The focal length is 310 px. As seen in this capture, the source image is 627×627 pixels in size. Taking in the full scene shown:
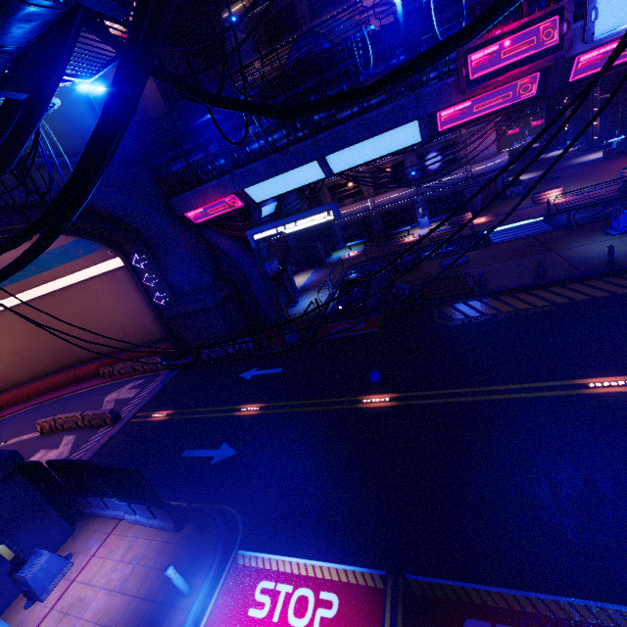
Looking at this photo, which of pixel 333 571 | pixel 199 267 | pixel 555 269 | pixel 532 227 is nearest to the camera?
pixel 333 571

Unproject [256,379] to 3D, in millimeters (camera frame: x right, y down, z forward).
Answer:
(-3219, 3714, 17609)

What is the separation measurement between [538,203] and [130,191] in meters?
32.5

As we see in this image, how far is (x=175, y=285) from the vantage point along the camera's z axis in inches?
847

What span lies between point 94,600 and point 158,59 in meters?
14.4

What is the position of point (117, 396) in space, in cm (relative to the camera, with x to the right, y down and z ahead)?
(-1381, 582, 2205)

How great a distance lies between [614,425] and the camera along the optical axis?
8719 millimetres

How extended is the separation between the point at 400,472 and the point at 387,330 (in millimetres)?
8979

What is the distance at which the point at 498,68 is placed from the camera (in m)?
12.3

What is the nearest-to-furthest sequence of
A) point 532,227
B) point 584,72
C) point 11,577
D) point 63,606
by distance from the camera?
1. point 63,606
2. point 11,577
3. point 584,72
4. point 532,227

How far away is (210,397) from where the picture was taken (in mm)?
17578

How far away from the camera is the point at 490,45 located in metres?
11.9

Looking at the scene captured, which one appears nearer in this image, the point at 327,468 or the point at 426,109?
the point at 327,468

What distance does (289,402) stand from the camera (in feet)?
48.2

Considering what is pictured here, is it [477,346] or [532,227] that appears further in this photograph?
[532,227]

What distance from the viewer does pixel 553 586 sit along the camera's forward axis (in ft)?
20.7

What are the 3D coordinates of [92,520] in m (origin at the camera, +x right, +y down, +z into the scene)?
(-8.38, 7.86, 11.89)

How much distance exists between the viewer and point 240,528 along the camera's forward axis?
9750mm

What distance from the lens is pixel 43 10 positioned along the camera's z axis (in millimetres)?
2484

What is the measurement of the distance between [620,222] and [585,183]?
1515cm

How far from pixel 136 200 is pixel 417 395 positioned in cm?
1753

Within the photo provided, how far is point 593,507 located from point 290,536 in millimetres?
7573

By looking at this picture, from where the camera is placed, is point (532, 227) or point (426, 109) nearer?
point (426, 109)
